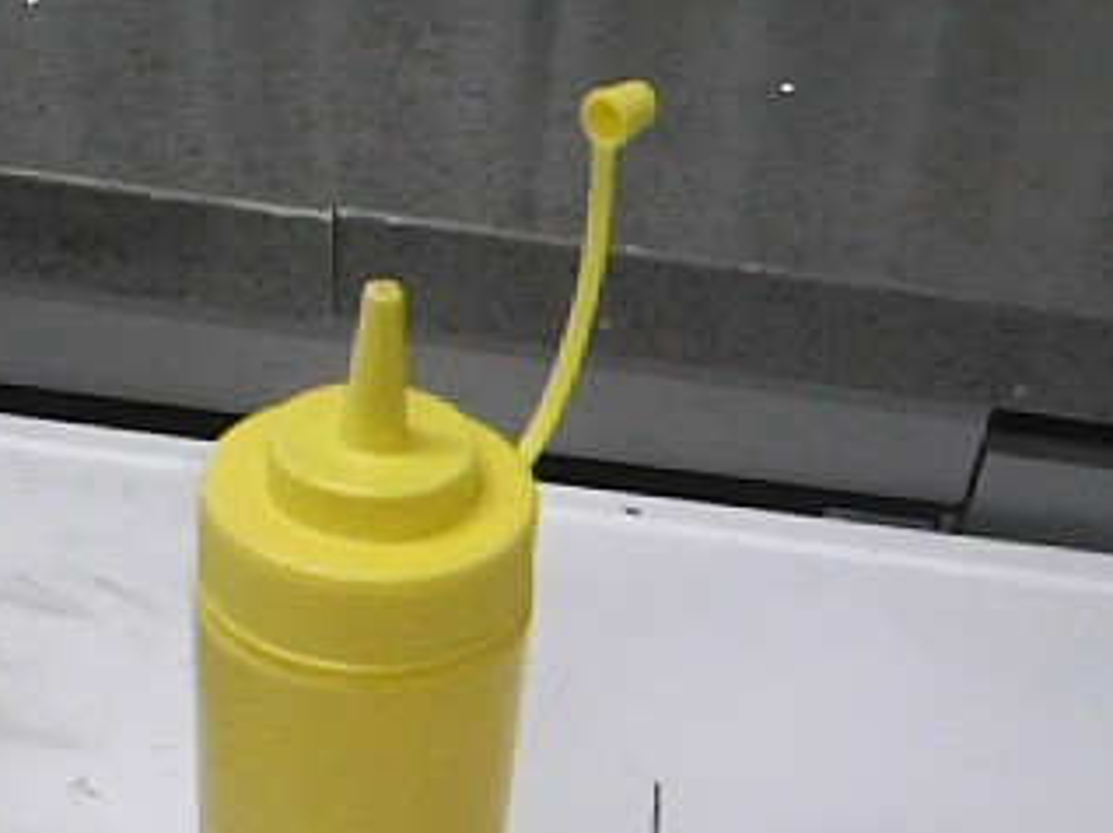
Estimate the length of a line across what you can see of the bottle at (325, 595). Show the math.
True span ~ 5.8 cm
Endpoints: (201, 573), (525, 633)
Span in the image = sqrt((525 - 201)**2 + (633 - 573)**2) = 330 px
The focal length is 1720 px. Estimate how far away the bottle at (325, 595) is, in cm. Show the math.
Depth = focal length * true span / span in the image = 1720 * 5.8 / 330 = 30.2 cm
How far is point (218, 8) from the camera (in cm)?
68.2
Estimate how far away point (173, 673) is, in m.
0.507
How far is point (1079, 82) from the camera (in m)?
0.716
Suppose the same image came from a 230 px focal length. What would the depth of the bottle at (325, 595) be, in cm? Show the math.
Depth = focal length * true span / span in the image = 230 * 5.8 / 330 = 4.0 cm
